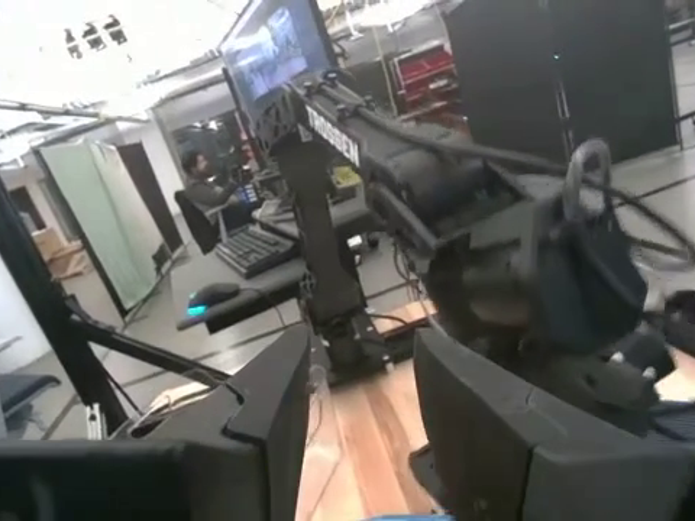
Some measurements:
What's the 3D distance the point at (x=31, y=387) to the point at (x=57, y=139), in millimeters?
3224 millimeters
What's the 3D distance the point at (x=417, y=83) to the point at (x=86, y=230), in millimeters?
3417 millimeters
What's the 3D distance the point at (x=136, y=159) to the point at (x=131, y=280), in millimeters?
1217 millimeters
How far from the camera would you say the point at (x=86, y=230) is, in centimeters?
393.4 centimeters
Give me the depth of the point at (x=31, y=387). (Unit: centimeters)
197.3 centimeters
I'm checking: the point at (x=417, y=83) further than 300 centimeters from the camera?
yes
